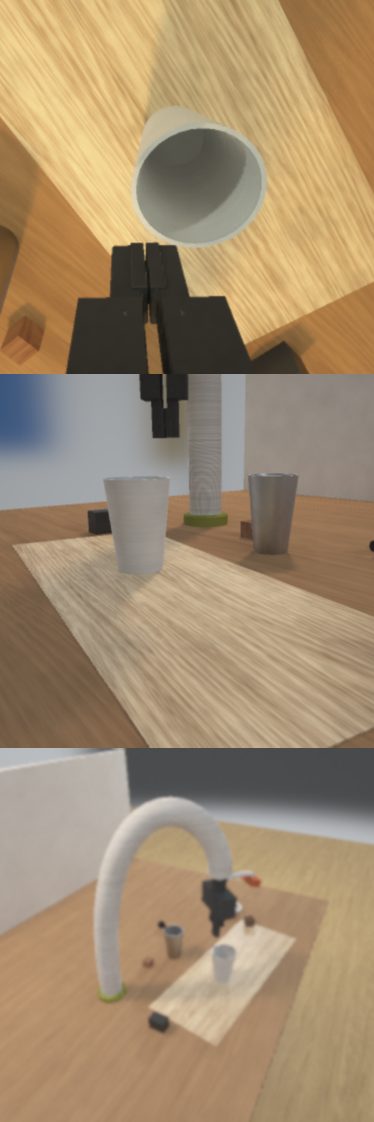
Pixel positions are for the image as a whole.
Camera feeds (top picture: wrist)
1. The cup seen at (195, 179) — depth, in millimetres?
Around 304 millimetres.
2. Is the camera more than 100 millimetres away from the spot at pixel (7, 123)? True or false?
true
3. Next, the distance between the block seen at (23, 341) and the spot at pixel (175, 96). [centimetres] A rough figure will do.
Roughly 28 centimetres.
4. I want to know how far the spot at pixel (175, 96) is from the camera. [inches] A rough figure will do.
Looks like 12 inches.
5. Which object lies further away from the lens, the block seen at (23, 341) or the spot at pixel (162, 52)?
The block seen at (23, 341) is further.
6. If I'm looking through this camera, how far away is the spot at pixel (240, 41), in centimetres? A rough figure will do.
Depth: 30 centimetres.
